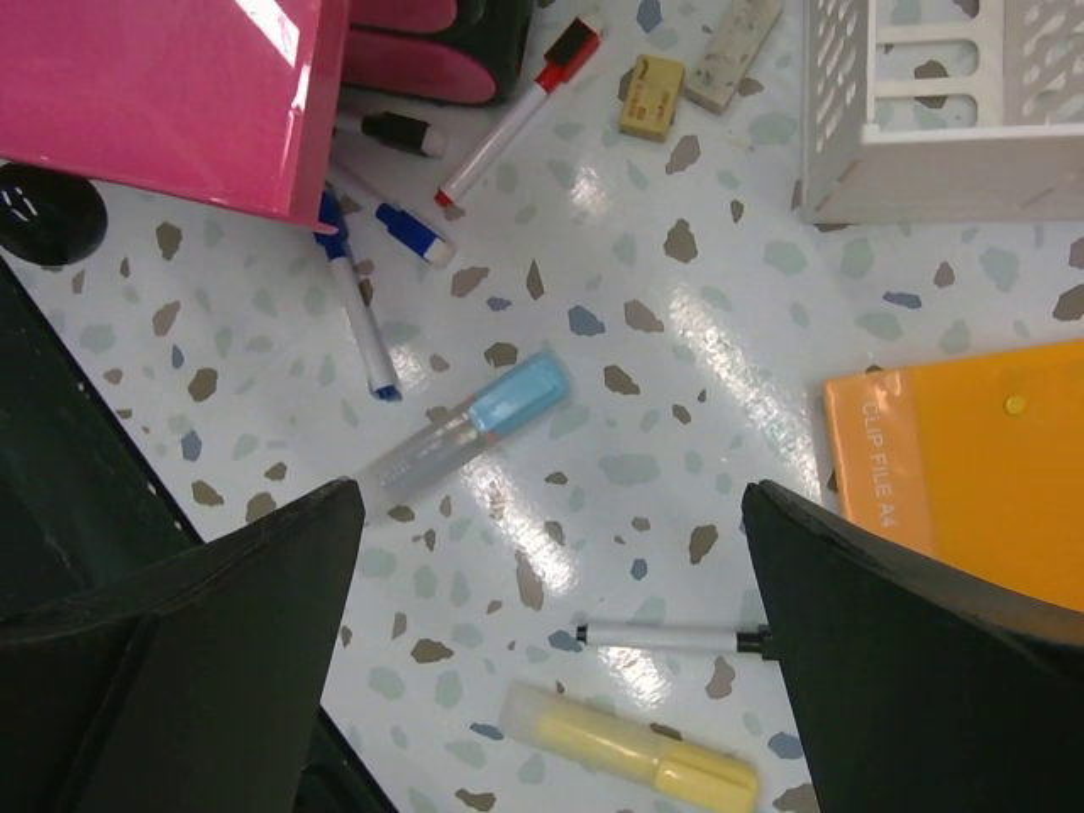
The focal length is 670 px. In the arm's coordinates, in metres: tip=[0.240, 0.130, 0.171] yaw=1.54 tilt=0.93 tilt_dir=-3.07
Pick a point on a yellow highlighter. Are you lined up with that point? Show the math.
Yellow highlighter: at (686, 771)
Where the gripper would land if lowered vertically: (601, 470)
Error right in the image ≈ 0.038 m
Error up in the image ≈ -0.130 m
Image right, in the arm's axes = (cos(yaw), sin(yaw)) = (cos(1.54), sin(1.54)) = (0.031, 1.000)
Image up, in the arm's axes = (-sin(yaw), cos(yaw)) = (-1.000, 0.031)
Move = error right * image right + error up * image up = 0.038 * (0.031, 1.000) + (-0.130) * (-1.000, 0.031) = (0.131, 0.034) m
New position = tip + move = (0.240, 0.130) + (0.131, 0.034) = (0.371, 0.164) m
Length of the move = sqrt(0.131^2 + 0.034^2) = 0.135 m
Lined up (within 0.02 m)? 0.135 >= 0.02, so no
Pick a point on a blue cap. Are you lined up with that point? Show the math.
Blue cap: at (505, 405)
Where the gripper would land if lowered vertically: (601, 470)
Error right in the image ≈ -0.041 m
Error up in the image ≈ 0.030 m
Image right, in the arm's axes = (cos(yaw), sin(yaw)) = (cos(1.54), sin(1.54)) = (0.031, 1.000)
Image up, in the arm's axes = (-sin(yaw), cos(yaw)) = (-1.000, 0.031)
Move = error right * image right + error up * image up = -0.041 * (0.031, 1.000) + 0.030 * (-1.000, 0.031) = (-0.031, -0.040) m
New position = tip + move = (0.240, 0.130) + (-0.031, -0.040) = (0.209, 0.090) m
Length of the move = sqrt((-0.031)^2 + (-0.040)^2) = 0.051 m
Lined up (within 0.02 m)? 0.051 >= 0.02, so no
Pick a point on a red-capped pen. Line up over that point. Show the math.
Red-capped pen: at (581, 38)
Where the gripper would land if lowered vertically: (601, 470)
Error right in the image ≈ -0.007 m
Error up in the image ≈ 0.197 m
Image right, in the arm's axes = (cos(yaw), sin(yaw)) = (cos(1.54), sin(1.54)) = (0.031, 1.000)
Image up, in the arm's axes = (-sin(yaw), cos(yaw)) = (-1.000, 0.031)
Move = error right * image right + error up * image up = -0.007 * (0.031, 1.000) + 0.197 * (-1.000, 0.031) = (-0.197, -0.001) m
New position = tip + move = (0.240, 0.130) + (-0.197, -0.001) = (0.043, 0.129) m
Length of the move = sqrt((-0.197)^2 + (-0.001)^2) = 0.197 m
Lined up to begin with (within 0.02 m)? 0.197 >= 0.02, so no
